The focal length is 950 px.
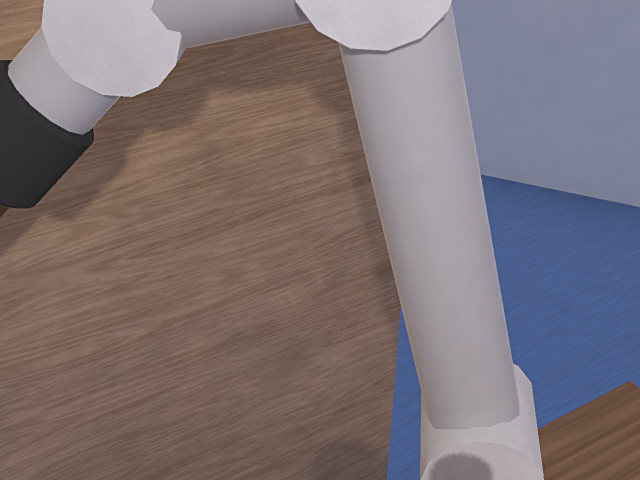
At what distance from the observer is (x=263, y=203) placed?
35.72 inches

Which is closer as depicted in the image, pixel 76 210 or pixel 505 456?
pixel 505 456

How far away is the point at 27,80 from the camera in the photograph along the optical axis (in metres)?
0.501

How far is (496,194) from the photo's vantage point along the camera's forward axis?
2671mm

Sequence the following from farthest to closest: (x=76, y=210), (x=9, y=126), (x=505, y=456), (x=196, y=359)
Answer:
(x=196, y=359) → (x=76, y=210) → (x=505, y=456) → (x=9, y=126)

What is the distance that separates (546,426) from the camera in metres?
0.755

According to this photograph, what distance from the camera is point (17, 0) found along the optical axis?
0.685m

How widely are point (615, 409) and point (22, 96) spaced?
1.725 ft

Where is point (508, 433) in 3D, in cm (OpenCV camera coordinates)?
(10.7, 10.9, 53.9)

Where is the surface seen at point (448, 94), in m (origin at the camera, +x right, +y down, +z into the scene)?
(0.060, -0.068, 0.442)

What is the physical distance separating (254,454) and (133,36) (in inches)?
27.09

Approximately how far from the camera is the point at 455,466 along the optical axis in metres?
0.542

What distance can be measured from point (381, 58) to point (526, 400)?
0.252m

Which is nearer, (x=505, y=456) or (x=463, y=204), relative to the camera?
(x=463, y=204)

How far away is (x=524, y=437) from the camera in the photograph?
543mm

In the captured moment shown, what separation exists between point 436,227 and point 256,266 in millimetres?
485

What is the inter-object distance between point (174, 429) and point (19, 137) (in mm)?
542

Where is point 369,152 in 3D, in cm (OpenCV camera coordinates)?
(2.4, -4.3, 46.7)

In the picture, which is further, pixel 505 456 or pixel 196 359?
pixel 196 359

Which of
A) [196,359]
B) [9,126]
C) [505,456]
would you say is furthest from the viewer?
[196,359]

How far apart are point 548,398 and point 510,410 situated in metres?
1.481

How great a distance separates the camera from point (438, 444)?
0.546 m

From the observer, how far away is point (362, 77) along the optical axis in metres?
0.440
